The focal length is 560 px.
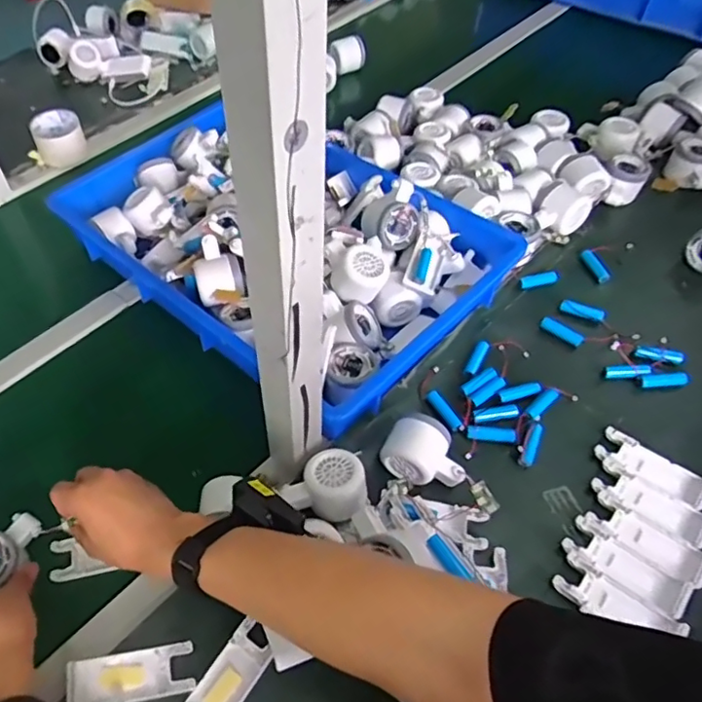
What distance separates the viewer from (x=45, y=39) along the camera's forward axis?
3.842ft

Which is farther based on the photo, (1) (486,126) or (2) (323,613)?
(1) (486,126)

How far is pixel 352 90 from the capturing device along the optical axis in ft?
4.046

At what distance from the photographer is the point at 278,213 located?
0.325 meters

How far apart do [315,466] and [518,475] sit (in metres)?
0.226

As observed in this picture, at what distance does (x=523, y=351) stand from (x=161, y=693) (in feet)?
1.751

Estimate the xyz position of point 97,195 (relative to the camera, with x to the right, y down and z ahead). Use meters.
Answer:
(-0.385, -0.235, 0.825)

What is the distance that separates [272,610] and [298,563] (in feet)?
0.144

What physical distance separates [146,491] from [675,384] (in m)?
0.591

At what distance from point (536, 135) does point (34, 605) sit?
3.079ft

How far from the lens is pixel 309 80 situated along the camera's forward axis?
0.286 m

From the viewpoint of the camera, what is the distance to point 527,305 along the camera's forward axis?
0.773m

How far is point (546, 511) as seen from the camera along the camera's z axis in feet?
1.957

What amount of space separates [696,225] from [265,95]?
78.8cm

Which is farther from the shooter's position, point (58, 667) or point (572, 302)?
point (572, 302)

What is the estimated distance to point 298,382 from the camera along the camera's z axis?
0.460 m

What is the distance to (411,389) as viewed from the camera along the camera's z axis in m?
0.670

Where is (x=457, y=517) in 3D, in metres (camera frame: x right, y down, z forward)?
(0.102, 0.167, 0.573)

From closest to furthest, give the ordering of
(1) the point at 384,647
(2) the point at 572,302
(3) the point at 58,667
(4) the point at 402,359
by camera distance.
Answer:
(1) the point at 384,647 → (3) the point at 58,667 → (4) the point at 402,359 → (2) the point at 572,302

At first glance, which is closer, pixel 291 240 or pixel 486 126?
pixel 291 240

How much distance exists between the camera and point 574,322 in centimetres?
74.6

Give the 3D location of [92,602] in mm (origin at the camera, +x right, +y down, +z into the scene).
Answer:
(-224, 218, 454)

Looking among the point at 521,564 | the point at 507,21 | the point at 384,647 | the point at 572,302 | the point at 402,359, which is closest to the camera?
the point at 384,647
